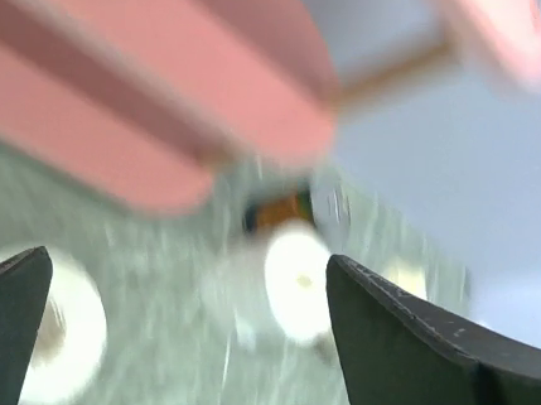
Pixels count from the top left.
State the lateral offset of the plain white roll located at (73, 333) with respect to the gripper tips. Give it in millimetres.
Best guess: 84 mm to the left.

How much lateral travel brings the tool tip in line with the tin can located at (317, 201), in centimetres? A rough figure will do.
From here, 13 cm to the right.

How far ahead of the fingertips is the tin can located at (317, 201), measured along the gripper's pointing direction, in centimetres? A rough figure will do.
I'd say 27 cm.

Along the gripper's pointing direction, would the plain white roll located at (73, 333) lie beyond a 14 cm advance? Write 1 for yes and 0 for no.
0

